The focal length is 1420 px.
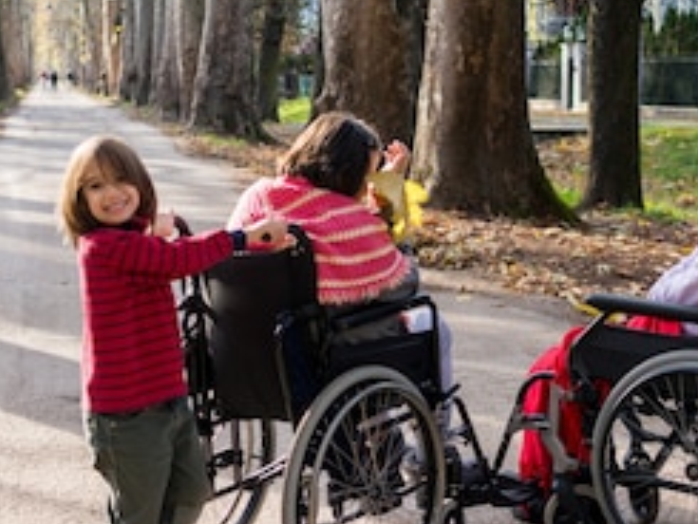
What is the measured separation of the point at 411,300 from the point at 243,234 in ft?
2.18

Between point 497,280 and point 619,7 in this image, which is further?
point 619,7

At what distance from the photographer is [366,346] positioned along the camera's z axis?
4.22 metres

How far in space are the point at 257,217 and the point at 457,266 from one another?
6313 millimetres

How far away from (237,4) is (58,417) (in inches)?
774

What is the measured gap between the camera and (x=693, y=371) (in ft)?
13.8

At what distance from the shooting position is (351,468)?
167 inches

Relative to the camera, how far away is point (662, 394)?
14.2ft

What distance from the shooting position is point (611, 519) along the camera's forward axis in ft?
14.5

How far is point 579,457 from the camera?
4.55 metres

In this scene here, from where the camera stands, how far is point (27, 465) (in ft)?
18.7

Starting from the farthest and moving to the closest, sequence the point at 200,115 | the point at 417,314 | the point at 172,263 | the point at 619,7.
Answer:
the point at 200,115 > the point at 619,7 > the point at 417,314 > the point at 172,263

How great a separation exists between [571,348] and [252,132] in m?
21.8

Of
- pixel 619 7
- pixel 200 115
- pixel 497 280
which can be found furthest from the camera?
pixel 200 115

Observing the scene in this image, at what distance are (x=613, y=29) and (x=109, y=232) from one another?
13.4 metres

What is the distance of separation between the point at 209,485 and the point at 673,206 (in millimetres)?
16382

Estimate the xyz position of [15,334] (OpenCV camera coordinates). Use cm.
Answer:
(-195, 42, 838)

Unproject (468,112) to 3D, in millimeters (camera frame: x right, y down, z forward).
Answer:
(1068, -1335, 12578)

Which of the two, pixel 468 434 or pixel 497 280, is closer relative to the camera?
pixel 468 434

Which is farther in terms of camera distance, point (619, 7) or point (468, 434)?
point (619, 7)

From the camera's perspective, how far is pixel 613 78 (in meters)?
16.6

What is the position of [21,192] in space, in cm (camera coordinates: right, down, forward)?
(-385, -83, 1677)

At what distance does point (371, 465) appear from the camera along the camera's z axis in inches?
169
